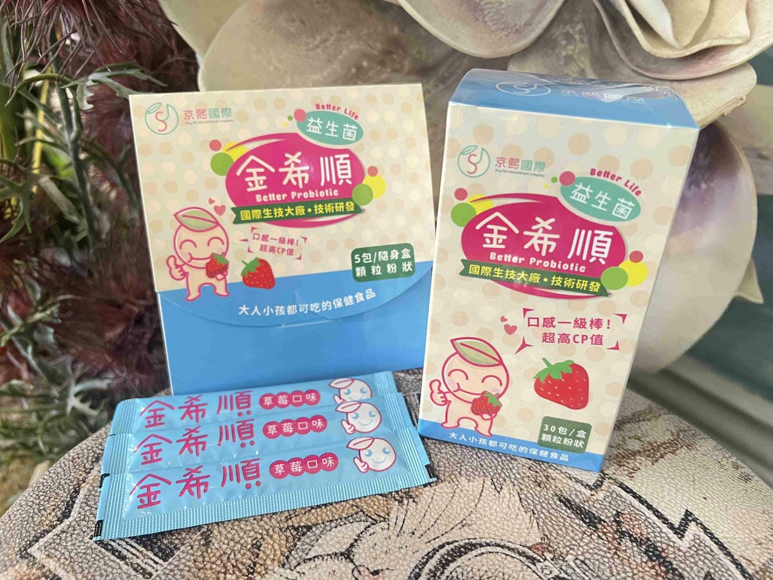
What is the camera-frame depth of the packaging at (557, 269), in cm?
23.4
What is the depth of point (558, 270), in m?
0.21
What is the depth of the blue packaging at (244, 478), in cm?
20.7
